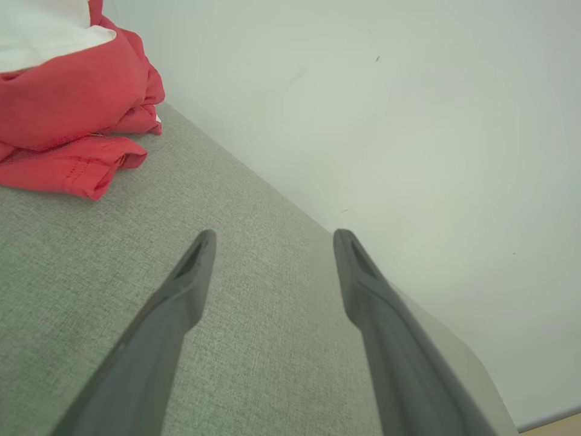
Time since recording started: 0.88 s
Is point (x=143, y=28) in excess of 96 centimetres from the lens?

no

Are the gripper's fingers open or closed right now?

The gripper is open.

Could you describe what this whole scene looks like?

Two dark gripper fingers reach in from the bottom of the view over a plain grey surface. A crumpled bundle of red fabric with something white on it lies in the upper left. A pale, mostly bare wall-like surface with a few small marks fills the right side.

Distance, point (x=32, y=333) to the point located at (x=40, y=102)? Roughly is fine. Don't use digits.

thirteen centimetres

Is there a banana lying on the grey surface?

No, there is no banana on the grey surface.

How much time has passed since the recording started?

0.88 s have passed since the recording started.

Checking: how far is the point located at (x=40, y=102) from my camera right now? Roughly is fine. Don't use digits.

sixteen centimetres

Not the pixel distance, the real one: how far is point (x=262, y=100) from point (x=273, y=28)? Roughly is fine. Don't use digits.

twelve centimetres

